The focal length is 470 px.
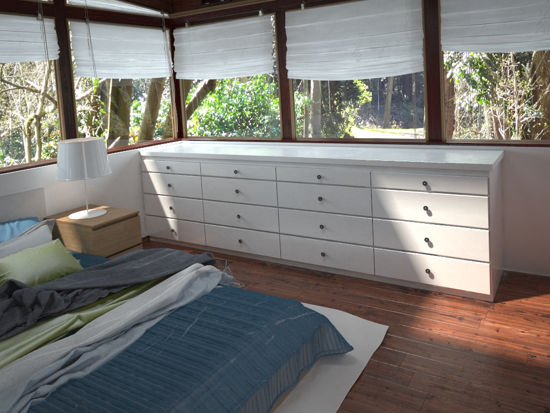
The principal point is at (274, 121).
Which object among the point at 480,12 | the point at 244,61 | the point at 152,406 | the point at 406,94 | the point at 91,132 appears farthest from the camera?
the point at 244,61

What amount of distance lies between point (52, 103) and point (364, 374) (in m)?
3.12

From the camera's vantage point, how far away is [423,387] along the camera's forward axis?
217cm

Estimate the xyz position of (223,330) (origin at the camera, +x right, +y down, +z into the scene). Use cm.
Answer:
(-24, 98, 220)

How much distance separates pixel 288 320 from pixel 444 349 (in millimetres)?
865

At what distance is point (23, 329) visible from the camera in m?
2.14

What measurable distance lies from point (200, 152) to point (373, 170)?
5.27ft

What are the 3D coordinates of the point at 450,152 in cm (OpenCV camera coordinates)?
(125, 22, 334)

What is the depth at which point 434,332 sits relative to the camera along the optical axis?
2.64 metres

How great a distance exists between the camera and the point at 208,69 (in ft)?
15.5

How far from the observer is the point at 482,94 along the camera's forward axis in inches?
137

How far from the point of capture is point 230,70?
4600 mm

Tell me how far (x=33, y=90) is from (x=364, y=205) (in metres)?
2.74

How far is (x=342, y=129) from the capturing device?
4.12 meters

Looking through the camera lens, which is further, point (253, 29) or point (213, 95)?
point (213, 95)

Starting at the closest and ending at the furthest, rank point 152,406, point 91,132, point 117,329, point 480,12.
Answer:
point 152,406 < point 117,329 < point 480,12 < point 91,132

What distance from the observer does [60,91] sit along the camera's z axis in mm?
3936

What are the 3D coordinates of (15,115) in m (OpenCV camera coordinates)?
(-2.01, -0.04, 3.64)

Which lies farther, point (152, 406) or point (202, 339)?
point (202, 339)

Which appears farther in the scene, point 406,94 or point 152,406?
point 406,94

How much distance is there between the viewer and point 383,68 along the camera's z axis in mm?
3775

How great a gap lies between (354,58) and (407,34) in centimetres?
47

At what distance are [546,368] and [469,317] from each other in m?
0.54
